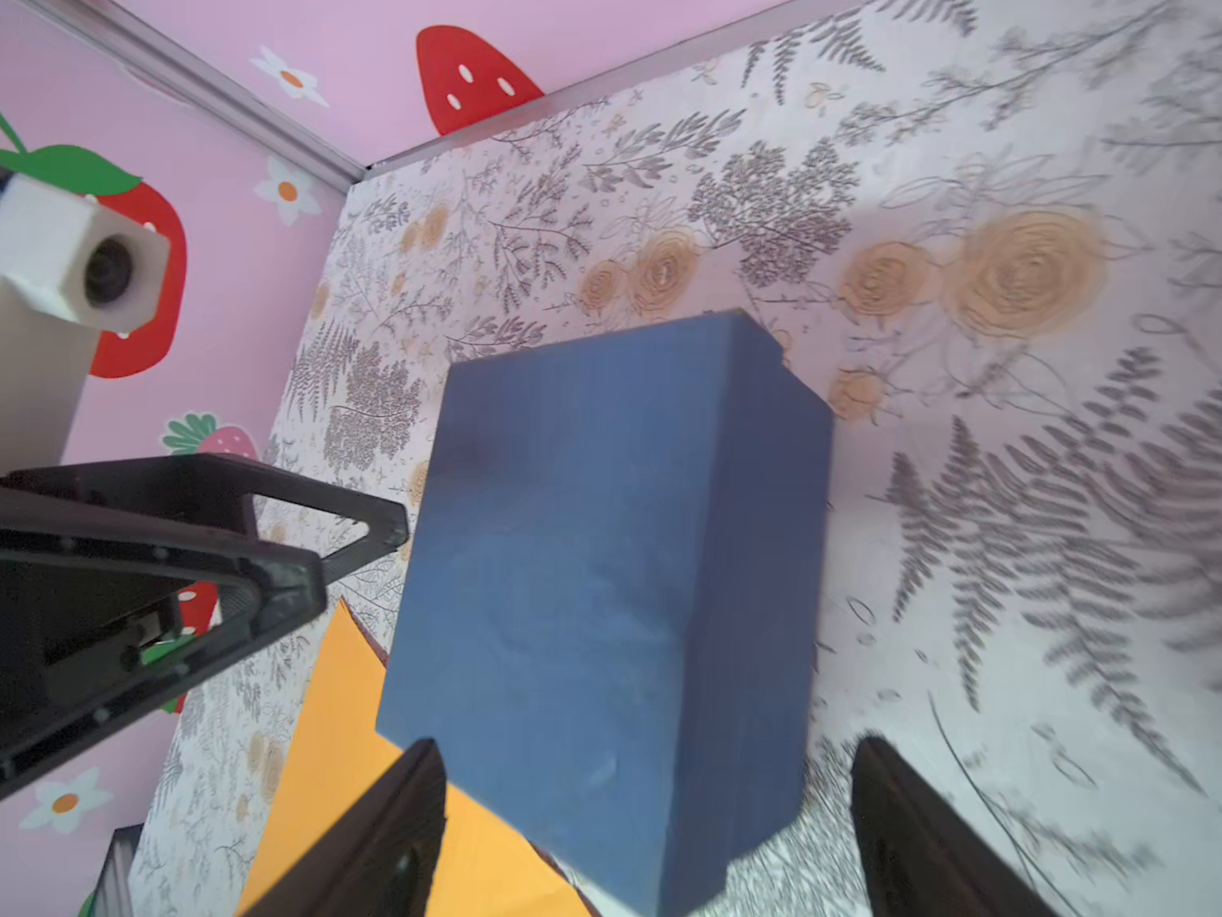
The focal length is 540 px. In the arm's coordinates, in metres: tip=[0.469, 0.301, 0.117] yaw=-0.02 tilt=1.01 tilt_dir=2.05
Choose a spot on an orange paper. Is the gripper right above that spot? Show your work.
Orange paper: at (505, 905)
Going straight down, the gripper lands at: (832, 734)
Gap right in the image ~ -0.155 m
Gap up in the image ~ -0.068 m
Image right, in the arm's axes = (cos(yaw), sin(yaw)) = (cos(-0.02), sin(-0.02)) = (1.000, -0.020)
Image up, in the arm's axes = (-sin(yaw), cos(yaw)) = (0.020, 1.000)
Move = gap right * image right + gap up * image up = -0.155 * (1.000, -0.020) + (-0.068) * (0.020, 1.000) = (-0.156, -0.065) m
New position = tip + move = (0.469, 0.301) + (-0.156, -0.065) = (0.313, 0.236) m
Distance to move = sqrt((-0.156)**2 + (-0.065)**2) = 0.169 m
Lined up (within 0.02 m)? 0.169 >= 0.02, so no
